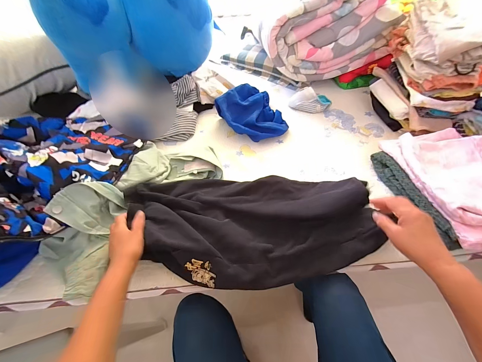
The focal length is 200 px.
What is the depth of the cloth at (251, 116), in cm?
72.0
